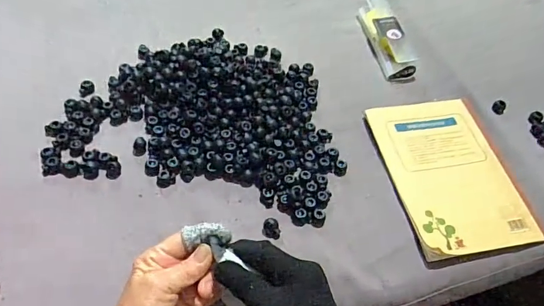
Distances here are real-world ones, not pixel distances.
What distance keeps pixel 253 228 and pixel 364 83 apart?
0.29 meters

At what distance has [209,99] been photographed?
514 mm

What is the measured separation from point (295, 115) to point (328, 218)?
0.464 feet

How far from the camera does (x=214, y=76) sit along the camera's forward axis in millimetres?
528

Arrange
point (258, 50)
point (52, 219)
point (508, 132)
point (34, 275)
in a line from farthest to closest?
1. point (258, 50)
2. point (508, 132)
3. point (52, 219)
4. point (34, 275)

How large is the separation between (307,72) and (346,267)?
28.1 centimetres

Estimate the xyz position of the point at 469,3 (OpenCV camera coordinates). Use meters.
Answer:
(0.352, -0.263, 0.760)

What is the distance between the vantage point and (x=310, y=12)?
69.7cm

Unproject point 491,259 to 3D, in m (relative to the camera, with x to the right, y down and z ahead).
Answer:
(0.227, 0.111, 0.424)

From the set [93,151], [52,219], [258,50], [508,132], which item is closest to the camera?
[52,219]

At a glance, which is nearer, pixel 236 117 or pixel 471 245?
pixel 471 245

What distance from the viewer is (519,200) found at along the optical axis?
18.29 inches

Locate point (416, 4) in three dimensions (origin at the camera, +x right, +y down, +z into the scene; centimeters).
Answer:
(24.5, -24.9, 72.6)

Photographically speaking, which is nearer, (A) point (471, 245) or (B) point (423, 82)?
(A) point (471, 245)

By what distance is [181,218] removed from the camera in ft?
1.42

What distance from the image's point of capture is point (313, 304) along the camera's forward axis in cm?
33.9

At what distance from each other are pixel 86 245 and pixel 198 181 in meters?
0.13

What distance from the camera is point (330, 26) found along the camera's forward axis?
0.68 m

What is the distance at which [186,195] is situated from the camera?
44.8cm

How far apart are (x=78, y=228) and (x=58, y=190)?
0.187ft

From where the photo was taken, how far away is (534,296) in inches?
31.90

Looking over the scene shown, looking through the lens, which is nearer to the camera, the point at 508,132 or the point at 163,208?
the point at 163,208

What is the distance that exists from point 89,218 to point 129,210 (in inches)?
1.55
